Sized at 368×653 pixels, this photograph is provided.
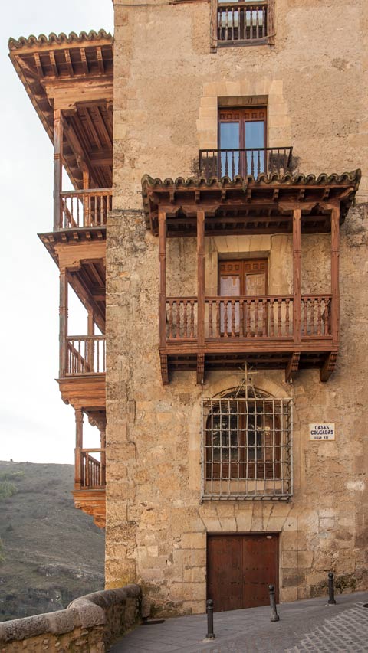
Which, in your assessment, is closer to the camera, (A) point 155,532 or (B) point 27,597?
(A) point 155,532

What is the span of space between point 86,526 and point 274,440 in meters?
34.7

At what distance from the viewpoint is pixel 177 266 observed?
14.0 meters

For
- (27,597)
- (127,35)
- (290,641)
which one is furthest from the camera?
(27,597)

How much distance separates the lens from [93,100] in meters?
15.8

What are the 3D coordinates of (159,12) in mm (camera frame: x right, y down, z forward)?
(-500, -6510, 15078)

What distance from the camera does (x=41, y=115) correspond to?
17234mm

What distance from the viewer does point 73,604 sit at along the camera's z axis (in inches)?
371

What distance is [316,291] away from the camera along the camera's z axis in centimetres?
1373

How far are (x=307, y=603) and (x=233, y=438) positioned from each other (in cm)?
317

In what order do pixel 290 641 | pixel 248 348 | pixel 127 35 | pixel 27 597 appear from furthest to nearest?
pixel 27 597 → pixel 127 35 → pixel 248 348 → pixel 290 641

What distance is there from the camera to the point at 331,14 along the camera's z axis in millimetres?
14797

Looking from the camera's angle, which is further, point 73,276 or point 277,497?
point 73,276

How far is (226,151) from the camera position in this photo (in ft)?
47.1

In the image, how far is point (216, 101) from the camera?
14625mm

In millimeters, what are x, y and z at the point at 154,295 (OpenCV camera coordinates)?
(-570, -592, 14047)

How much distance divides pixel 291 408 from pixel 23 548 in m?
29.9

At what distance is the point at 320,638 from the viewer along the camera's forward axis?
29.9 ft

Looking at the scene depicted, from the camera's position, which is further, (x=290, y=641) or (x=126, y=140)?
(x=126, y=140)

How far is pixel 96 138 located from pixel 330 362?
8902 millimetres

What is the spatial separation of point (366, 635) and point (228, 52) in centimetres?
1123

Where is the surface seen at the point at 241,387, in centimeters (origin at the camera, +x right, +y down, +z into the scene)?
(107, 113, 1345)

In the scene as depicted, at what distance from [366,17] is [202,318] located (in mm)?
7234
